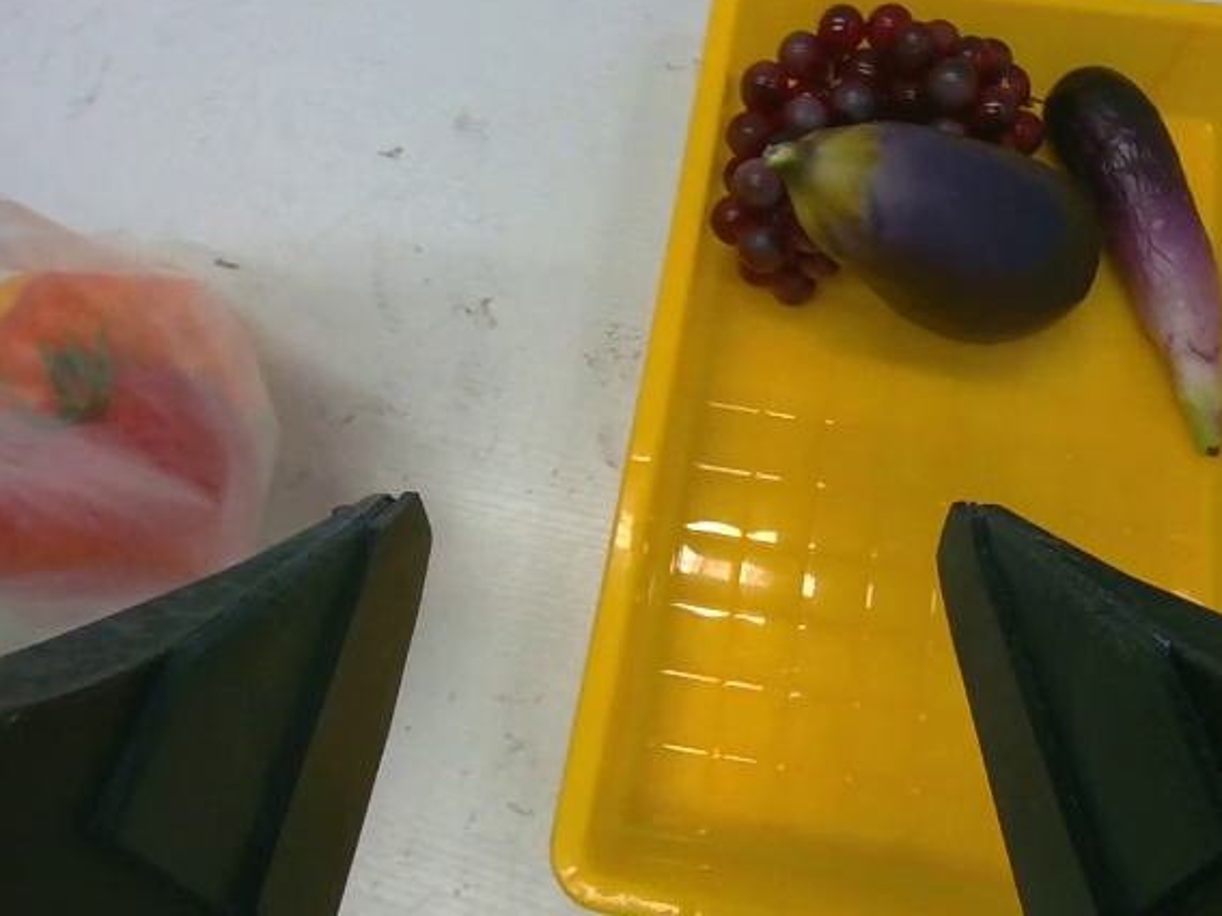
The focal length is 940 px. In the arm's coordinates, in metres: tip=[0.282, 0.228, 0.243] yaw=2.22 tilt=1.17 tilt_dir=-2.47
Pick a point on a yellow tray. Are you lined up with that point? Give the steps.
Yellow tray: pixel (776, 792)
Going straight down, the gripper lands at: (720, 618)
Gap right in the picture ≈ 0.021 m
Gap up in the picture ≈ -0.065 m
Picture right, in the arm's axes = (cos(yaw), sin(yaw)) = (cos(2.22), sin(2.22)) = (-0.605, 0.797)
Picture up, in the arm's axes = (-sin(yaw), cos(yaw)) = (-0.797, -0.605)
Move = gap right × picture right + gap up × picture up = 0.021 × (-0.605, 0.797) + (-0.065) × (-0.797, -0.605) = (0.039, 0.056) m
New position = tip + move = (0.282, 0.228) + (0.039, 0.056) = (0.321, 0.284) m
Distance to move = √(0.039² + 0.056²) = 0.068 m
Lined up (within 0.02 m)? 0.068 ≥ 0.02, so no
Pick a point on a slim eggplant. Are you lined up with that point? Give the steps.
Slim eggplant: pixel (1106, 130)
Going straight down, the gripper lands at: (720, 618)
Gap right in the picture ≈ 0.163 m
Gap up in the picture ≈ 0.195 m
Picture right, in the arm's axes = (cos(yaw), sin(yaw)) = (cos(2.22), sin(2.22)) = (-0.605, 0.797)
Picture up, in the arm's axes = (-sin(yaw), cos(yaw)) = (-0.797, -0.605)
Move = gap right × picture right + gap up × picture up = 0.163 × (-0.605, 0.797) + 0.195 × (-0.797, -0.605) = (-0.254, 0.012) m
New position = tip + move = (0.282, 0.228) + (-0.254, 0.012) = (0.028, 0.240) m
Distance to move = √((-0.254)² + 0.012²) = 0.254 m
Lined up (within 0.02 m)? 0.254 ≥ 0.02, so no
